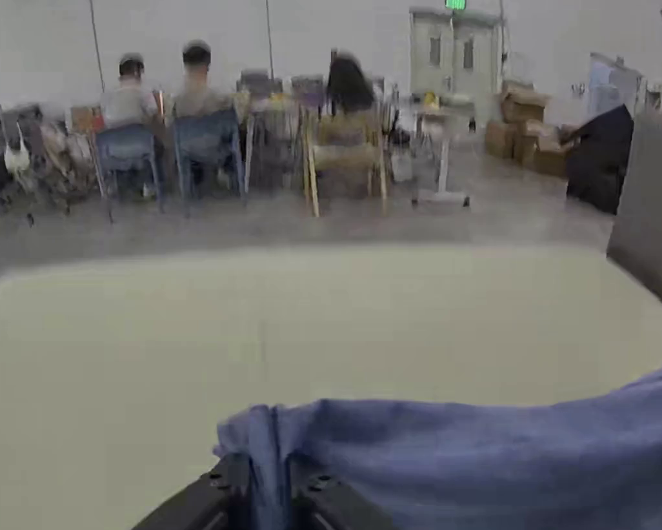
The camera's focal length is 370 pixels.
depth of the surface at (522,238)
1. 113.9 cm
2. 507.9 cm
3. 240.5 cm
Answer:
3
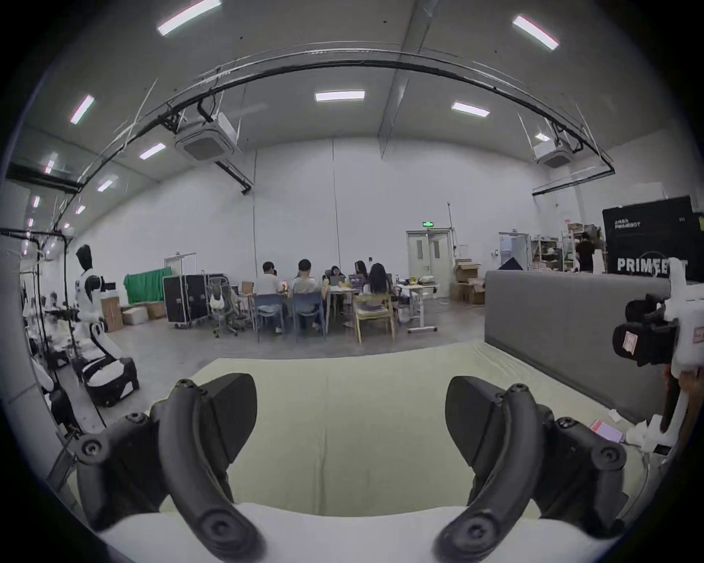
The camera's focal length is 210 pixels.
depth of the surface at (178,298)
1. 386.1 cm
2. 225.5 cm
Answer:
1
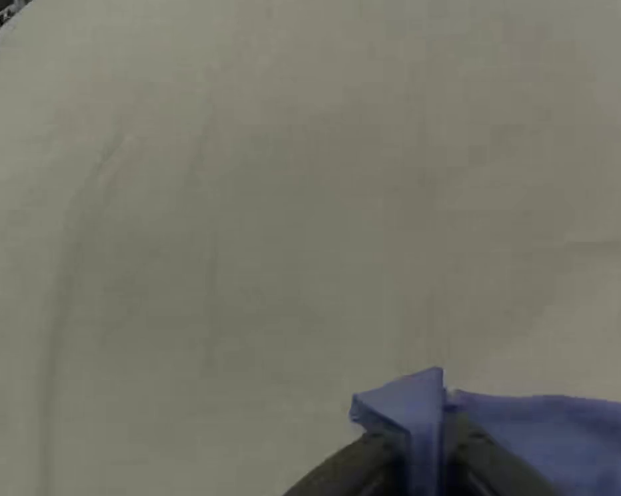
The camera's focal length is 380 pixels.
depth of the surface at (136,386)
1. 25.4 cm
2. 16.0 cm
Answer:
2
